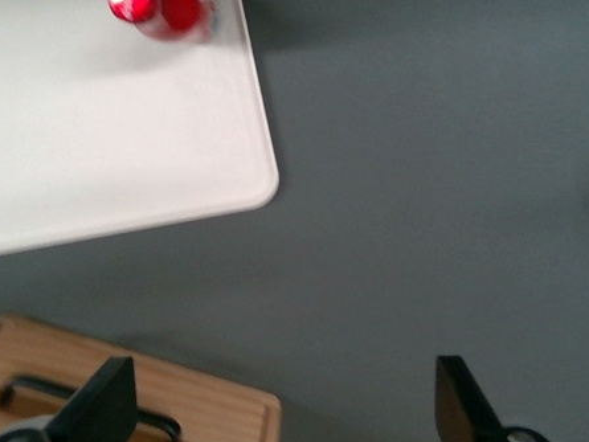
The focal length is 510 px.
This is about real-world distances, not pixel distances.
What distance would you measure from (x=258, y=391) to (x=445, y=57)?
1.403ft

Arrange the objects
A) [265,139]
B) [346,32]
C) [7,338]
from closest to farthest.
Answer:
[346,32] → [265,139] → [7,338]

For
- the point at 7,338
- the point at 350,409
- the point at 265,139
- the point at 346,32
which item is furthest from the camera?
the point at 350,409

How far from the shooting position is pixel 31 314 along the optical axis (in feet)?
1.933

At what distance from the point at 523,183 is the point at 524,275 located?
10.8cm

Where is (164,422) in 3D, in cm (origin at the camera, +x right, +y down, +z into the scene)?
(-11.9, 18.5, 48.1)

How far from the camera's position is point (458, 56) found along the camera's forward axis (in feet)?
1.595

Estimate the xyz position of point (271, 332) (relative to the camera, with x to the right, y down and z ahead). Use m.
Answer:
(-0.025, 0.127, 0.591)

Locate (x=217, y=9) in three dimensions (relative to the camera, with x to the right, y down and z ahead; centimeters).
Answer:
(-7.3, -20.1, 47.5)

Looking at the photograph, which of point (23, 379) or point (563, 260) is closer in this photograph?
point (23, 379)

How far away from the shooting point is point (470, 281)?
0.565 metres

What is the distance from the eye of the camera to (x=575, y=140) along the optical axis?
20.14 inches

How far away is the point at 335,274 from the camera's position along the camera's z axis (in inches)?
22.25

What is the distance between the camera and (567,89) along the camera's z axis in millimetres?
494

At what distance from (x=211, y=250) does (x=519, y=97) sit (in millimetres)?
358

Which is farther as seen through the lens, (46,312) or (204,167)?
(46,312)

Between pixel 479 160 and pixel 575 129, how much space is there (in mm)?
102

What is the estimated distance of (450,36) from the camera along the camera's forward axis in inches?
18.90

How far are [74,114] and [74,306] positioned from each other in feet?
0.710

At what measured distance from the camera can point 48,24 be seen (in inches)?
19.09

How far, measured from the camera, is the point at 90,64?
0.496 m

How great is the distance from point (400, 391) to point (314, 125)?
0.333 m
